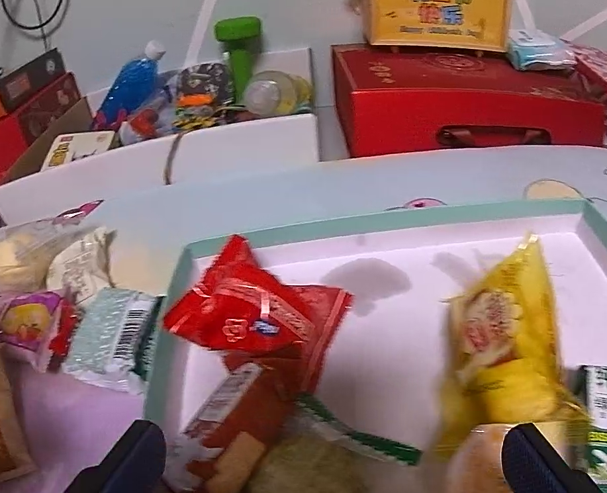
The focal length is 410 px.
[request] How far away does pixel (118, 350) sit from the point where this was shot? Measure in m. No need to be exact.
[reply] Around 0.21 meters.
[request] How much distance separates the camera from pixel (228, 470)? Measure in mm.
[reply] 141 millimeters or so.
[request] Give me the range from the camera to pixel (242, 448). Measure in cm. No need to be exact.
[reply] 15 centimeters or so.
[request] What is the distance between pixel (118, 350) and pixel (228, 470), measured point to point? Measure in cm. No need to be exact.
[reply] Close to 11 centimeters.
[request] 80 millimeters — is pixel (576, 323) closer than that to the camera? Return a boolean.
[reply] false
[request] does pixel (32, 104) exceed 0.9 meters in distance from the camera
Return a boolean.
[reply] false
